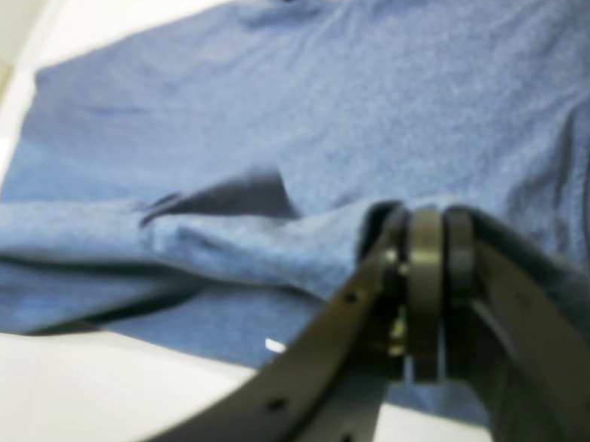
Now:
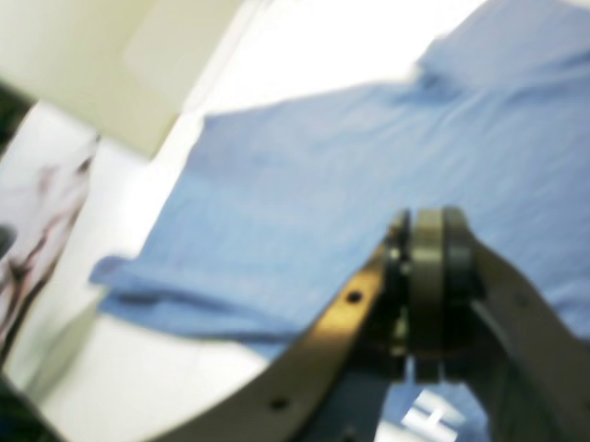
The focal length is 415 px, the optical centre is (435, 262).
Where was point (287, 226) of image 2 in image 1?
[144, 181]
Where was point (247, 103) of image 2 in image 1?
[85, 49]
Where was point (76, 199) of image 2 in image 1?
out of view
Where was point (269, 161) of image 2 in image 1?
[117, 112]
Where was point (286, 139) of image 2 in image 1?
[134, 84]
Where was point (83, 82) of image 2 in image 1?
out of view
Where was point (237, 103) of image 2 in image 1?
[74, 50]
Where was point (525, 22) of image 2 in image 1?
out of view
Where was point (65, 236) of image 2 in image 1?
out of view
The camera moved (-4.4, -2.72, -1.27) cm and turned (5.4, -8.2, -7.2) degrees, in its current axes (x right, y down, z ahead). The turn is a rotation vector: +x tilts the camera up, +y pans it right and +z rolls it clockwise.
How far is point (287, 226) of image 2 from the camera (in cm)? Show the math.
Match in image 1: (144, 181)
Lens distortion: small
Without the rotation = (144, 181) rotated by (-5.4, 8.2, 7.2) degrees = (237, 197)
Disparity in x = 237 - 287 = -50 px
Pixels from centre = 237 - 435 = -198 px
Depth = (focal length * move right - pixels from centre * move ahead) / disparity = (415 * (-4.4) - (-198) * (-1.27)) / (-50) = (-1826 - 251.46) / (-50) = -2077.46 / (-50) = 41.5 cm
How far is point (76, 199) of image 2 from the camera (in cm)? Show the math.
Match in image 1: out of view, so can't triangulate
Estimated depth ≈ 65.8 cm
